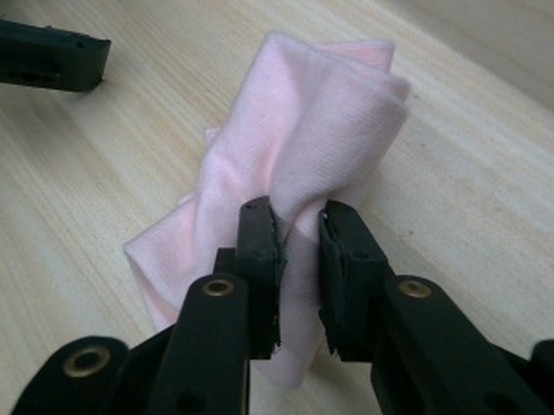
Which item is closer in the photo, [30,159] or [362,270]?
[362,270]

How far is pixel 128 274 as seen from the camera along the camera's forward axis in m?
0.132

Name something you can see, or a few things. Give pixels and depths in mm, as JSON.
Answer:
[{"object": "pink cloth", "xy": [312, 111], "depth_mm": 86}]

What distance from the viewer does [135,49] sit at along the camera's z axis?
0.163 metres

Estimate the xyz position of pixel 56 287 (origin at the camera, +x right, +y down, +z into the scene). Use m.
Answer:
(-0.082, 0.030, 0.136)

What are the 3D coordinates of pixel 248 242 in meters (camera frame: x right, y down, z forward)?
(-0.006, 0.007, 0.075)

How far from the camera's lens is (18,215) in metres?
0.149

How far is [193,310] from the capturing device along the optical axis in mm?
59

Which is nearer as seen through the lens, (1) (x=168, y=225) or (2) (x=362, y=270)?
(2) (x=362, y=270)

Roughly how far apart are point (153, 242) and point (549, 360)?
0.293 ft

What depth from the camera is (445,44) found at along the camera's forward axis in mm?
135

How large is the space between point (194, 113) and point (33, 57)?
6.0 centimetres

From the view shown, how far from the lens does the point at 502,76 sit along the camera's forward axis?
12.8 centimetres

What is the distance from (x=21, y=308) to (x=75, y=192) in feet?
0.156

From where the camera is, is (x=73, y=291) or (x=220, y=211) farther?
(x=73, y=291)

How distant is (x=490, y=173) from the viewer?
0.119 m

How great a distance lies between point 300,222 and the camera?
9.0 centimetres

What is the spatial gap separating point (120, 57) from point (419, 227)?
142mm
